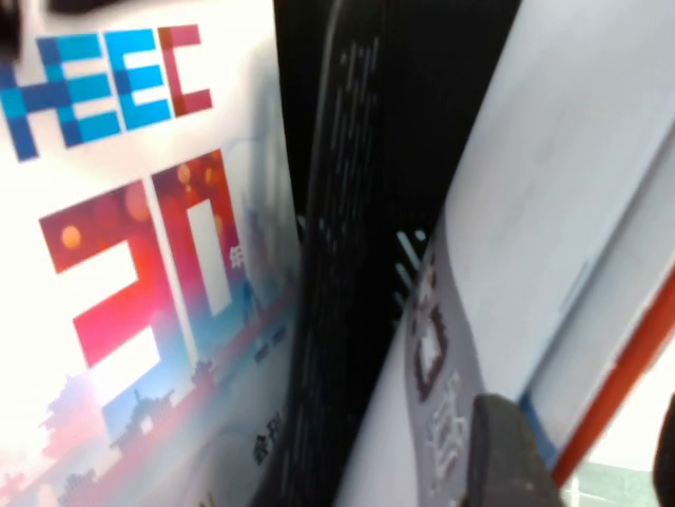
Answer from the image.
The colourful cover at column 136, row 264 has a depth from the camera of 21.1 centimeters.
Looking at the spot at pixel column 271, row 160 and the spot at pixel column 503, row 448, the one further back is the spot at pixel column 271, row 160.
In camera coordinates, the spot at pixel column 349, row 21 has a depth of 25.4 centimeters.
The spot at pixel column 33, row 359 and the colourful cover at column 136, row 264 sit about 4.7 centimeters from each other.
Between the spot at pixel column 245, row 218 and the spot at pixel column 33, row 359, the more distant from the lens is the spot at pixel column 245, row 218.
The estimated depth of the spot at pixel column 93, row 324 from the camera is 19.4 centimeters.
